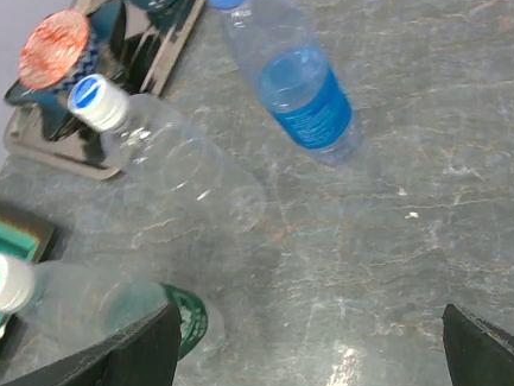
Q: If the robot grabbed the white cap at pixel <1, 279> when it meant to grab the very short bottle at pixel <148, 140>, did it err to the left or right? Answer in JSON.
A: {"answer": "left"}
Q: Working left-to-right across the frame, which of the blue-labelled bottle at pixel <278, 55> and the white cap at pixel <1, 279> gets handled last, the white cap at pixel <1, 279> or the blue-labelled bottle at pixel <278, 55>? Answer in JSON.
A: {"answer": "the blue-labelled bottle"}
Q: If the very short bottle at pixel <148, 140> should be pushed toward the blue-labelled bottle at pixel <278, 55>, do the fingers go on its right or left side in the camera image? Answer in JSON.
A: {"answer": "left"}
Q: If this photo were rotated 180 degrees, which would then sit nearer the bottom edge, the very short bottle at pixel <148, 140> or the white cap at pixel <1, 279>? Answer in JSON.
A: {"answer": "the very short bottle"}
